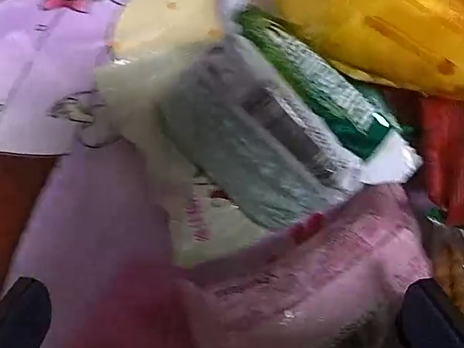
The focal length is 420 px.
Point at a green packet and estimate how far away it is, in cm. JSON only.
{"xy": [355, 114], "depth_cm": 11.4}
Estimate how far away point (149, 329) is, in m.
0.140
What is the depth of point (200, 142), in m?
0.136
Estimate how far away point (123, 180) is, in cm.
16.2
